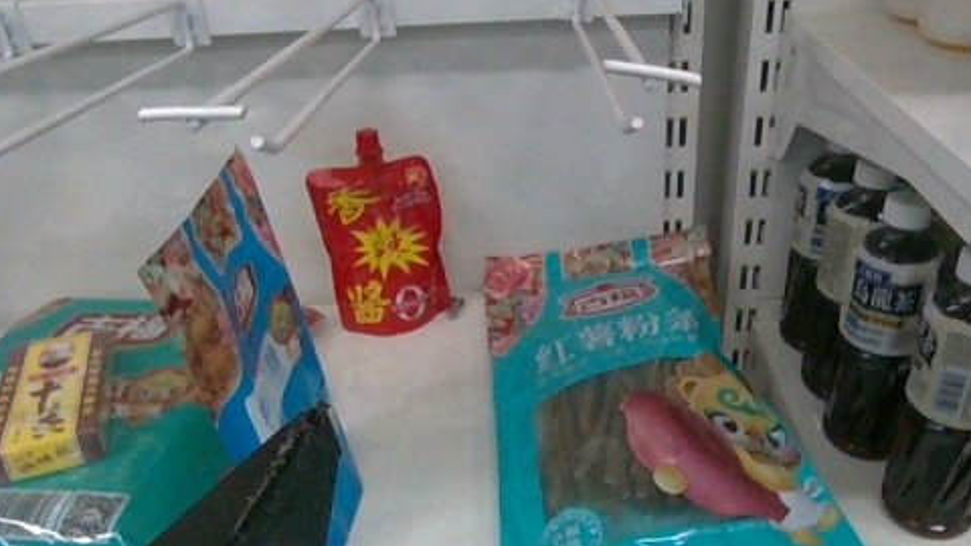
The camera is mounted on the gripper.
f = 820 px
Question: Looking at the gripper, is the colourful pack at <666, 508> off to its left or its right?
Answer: right

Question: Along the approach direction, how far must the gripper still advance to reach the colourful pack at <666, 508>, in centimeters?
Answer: 25.3cm

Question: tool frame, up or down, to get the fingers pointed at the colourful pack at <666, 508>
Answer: down

